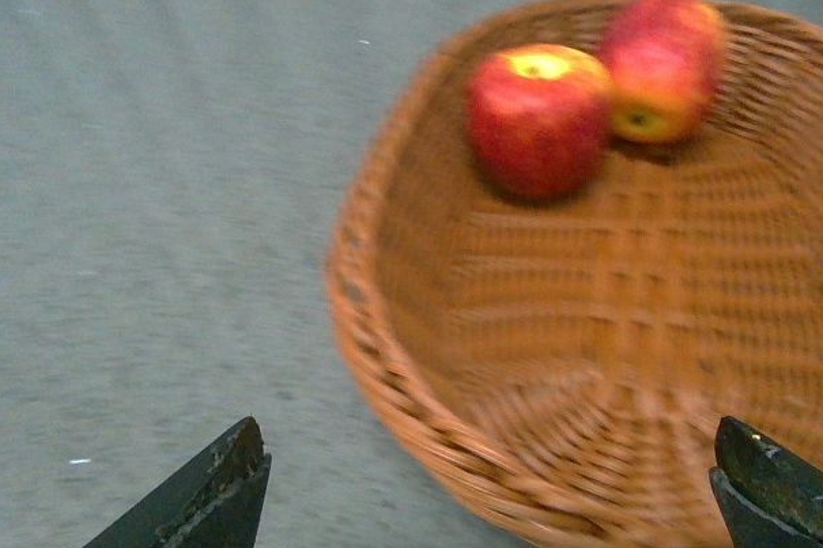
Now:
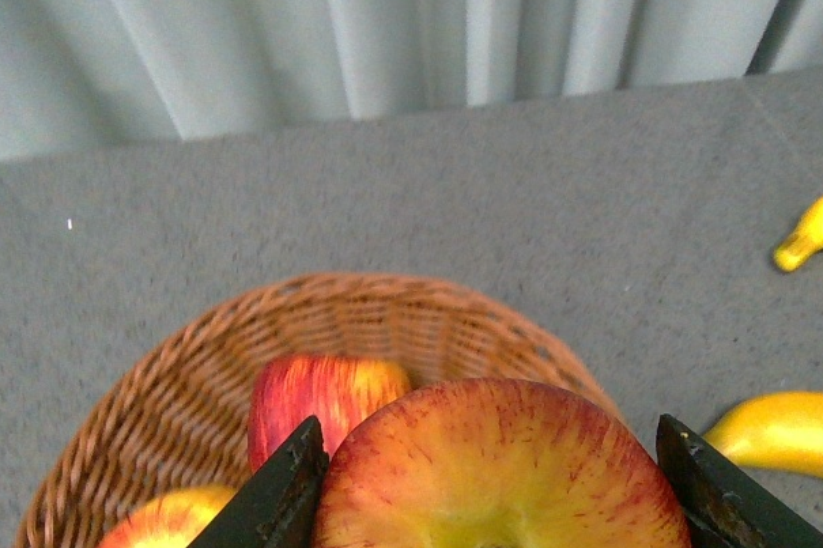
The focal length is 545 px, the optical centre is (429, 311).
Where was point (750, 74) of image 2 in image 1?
out of view
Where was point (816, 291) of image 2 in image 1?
out of view
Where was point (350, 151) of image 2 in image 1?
hidden
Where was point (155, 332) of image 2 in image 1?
hidden
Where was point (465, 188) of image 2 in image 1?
hidden
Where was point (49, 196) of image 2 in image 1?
[411, 3]
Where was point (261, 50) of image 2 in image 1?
out of view
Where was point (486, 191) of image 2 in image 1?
hidden
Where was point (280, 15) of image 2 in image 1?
out of view
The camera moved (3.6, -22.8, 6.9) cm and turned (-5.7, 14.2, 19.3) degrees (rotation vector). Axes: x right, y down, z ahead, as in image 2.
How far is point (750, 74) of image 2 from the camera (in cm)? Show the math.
Same point in image 1: out of view, so can't triangulate
Estimated depth: about 47.7 cm
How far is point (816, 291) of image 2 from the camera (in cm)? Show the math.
Same point in image 1: out of view, so can't triangulate
Estimated depth: about 32.5 cm
